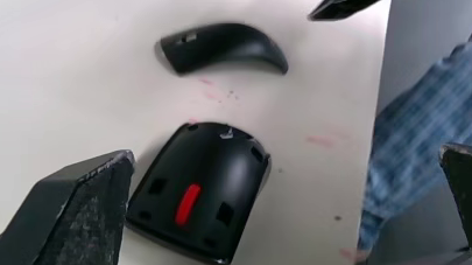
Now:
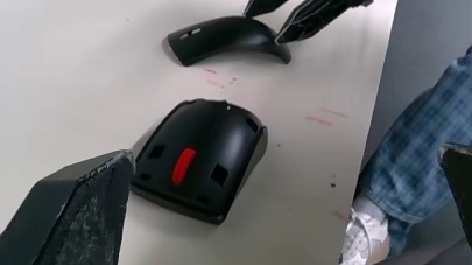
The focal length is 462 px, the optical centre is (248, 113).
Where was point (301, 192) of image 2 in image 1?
[305, 225]
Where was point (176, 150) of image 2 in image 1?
[180, 186]
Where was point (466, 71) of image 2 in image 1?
[450, 71]
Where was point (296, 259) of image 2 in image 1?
out of view
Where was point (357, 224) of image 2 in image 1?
hidden
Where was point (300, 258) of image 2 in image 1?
out of view
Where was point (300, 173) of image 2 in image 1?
[303, 203]
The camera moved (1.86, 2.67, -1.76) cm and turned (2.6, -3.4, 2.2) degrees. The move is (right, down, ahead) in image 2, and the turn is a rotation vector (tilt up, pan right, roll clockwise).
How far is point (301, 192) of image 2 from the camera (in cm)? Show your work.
Same point in image 1: (305, 225)
Lens distortion: small
Corrected for the turn = (305, 225) rotated by (-2.6, 3.4, -2.2) degrees = (339, 246)
Parallax in y = 246 − 192 = 54 px
Pixels from centre = 246 − 113 = 133 px
Depth = (focal length × move down − pixels from centre × move ahead) / parallax = (462 × 2.67 − 133 × (-1.76)) / 54 = (1233.54 − (-234.08)) / 54 = 1467.62 / 54 = 27.2 cm
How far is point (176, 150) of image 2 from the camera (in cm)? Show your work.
Same point in image 1: (180, 186)
Lens distortion: small
Corrected for the turn = (180, 186) rotated by (-2.6, 3.4, -2.2) degrees = (211, 209)
Parallax in y = 209 − 150 = 59 px
Pixels from centre = 209 − 113 = 96 px
Depth = (focal length × move down − pixels from centre × move ahead) / parallax = (462 × 2.67 − 96 × (-1.76)) / 59 = (1233.54 − (-168.96)) / 59 = 1402.5 / 59 = 23.8 cm
